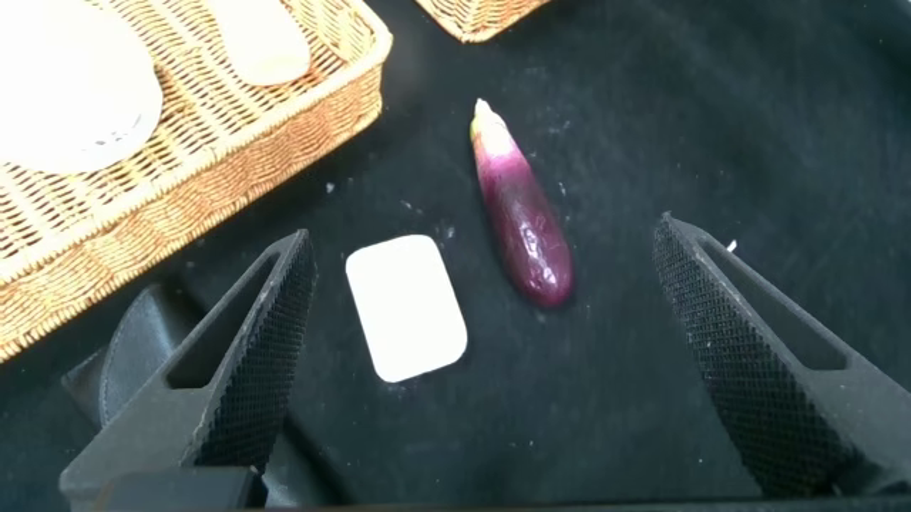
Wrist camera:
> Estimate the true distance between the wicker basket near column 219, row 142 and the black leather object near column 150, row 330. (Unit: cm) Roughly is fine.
Around 11 centimeters.
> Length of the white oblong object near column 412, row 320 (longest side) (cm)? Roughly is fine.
Around 9 centimeters.
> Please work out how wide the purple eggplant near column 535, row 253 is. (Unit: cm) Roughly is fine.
Around 4 centimeters.
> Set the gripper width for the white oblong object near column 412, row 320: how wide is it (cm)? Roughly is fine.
Around 6 centimeters.
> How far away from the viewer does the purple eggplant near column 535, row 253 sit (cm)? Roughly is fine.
Around 30 centimeters.
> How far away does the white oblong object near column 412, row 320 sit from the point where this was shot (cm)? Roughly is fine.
Around 28 centimeters.
